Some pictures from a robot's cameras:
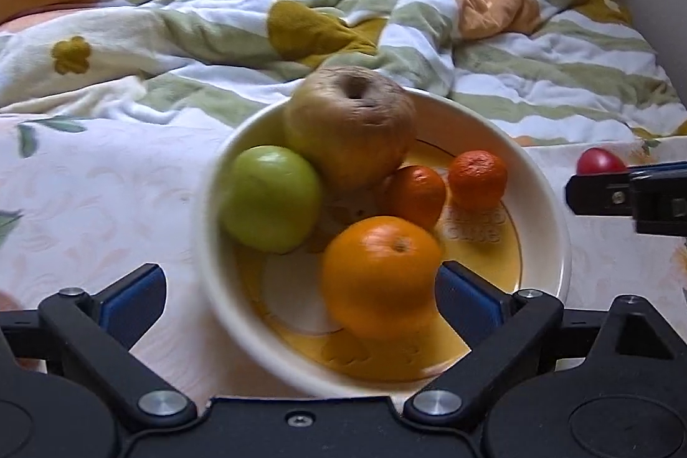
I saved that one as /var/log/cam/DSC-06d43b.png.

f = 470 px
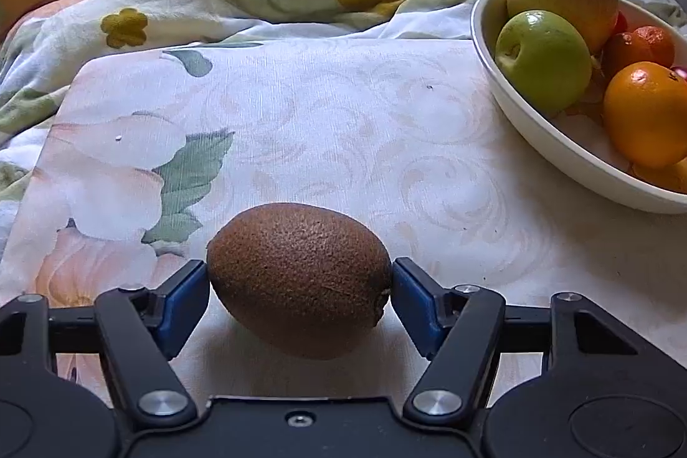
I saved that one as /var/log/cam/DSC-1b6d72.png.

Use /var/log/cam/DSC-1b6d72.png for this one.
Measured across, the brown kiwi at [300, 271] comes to 5cm.
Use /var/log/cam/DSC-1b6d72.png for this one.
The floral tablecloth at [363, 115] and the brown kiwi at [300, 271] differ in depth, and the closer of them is the brown kiwi.
